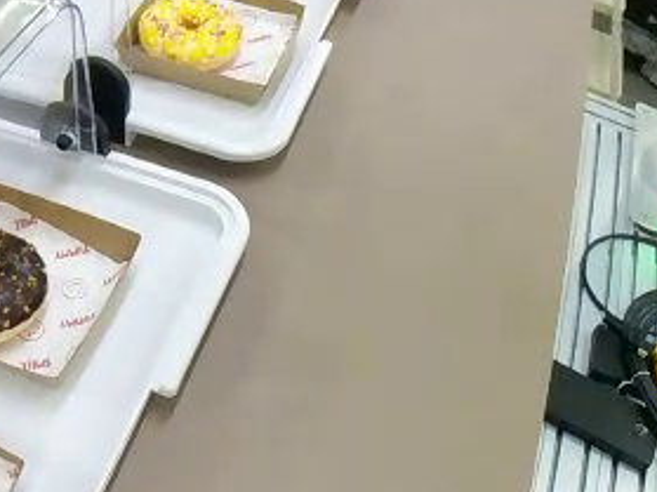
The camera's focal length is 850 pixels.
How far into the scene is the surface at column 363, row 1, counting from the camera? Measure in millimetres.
886 millimetres
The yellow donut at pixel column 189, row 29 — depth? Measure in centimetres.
76.0 centimetres
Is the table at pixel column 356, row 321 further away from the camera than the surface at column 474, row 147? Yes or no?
No
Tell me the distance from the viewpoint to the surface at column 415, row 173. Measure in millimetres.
733 millimetres
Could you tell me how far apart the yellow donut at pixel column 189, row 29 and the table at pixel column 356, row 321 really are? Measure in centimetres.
32.4 centimetres
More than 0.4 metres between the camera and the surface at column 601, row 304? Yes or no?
Yes
